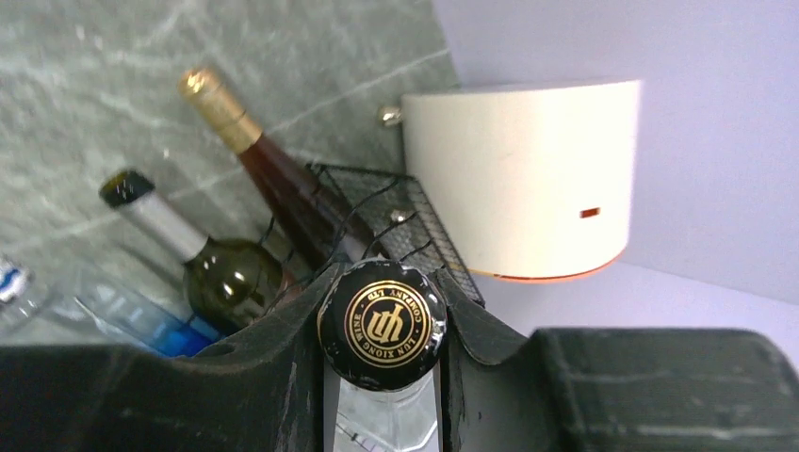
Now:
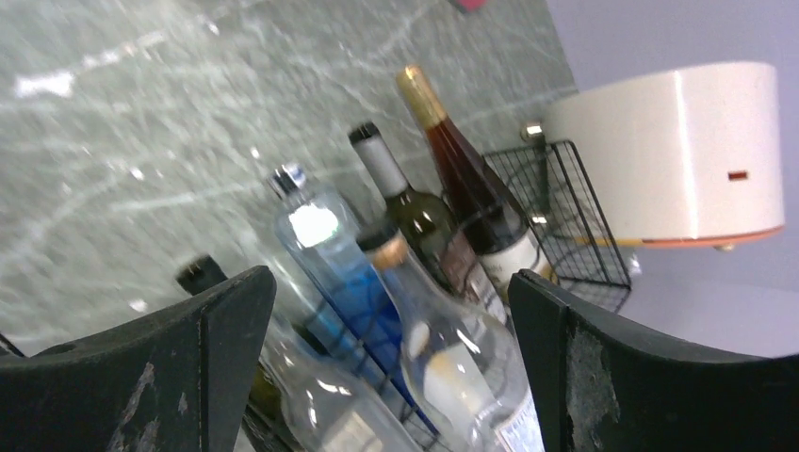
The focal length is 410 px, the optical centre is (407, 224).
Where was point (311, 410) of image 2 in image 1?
out of view
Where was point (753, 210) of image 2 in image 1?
[600, 245]
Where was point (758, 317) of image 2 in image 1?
[600, 291]
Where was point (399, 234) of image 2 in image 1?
hidden
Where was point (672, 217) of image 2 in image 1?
[524, 254]
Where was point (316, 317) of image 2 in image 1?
hidden
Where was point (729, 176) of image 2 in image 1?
[582, 214]
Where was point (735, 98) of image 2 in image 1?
[597, 128]
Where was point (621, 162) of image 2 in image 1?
[477, 189]
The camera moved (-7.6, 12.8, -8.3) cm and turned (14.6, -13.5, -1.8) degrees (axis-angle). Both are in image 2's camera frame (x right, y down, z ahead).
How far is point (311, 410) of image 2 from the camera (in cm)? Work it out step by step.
Same point in image 1: out of view, so can't triangulate
Estimated depth ≈ 25.4 cm
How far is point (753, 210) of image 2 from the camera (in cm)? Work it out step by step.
Same point in image 1: (600, 245)
Lens distortion: small
With the camera's turn undone = (600, 245) rotated by (-14.6, 13.5, 1.8) degrees = (749, 376)
Parallax in y = 376 - 210 = 166 px
Pixels from centre = 376 - 224 = 152 px
Depth = (focal length × move down - pixels from centre × move ahead) / parallax = (410 × 12.8 - 152 × (-8.3)) / 166 = (5248 - (-1261.6)) / 166 = 6509.6 / 166 = 39.2 cm
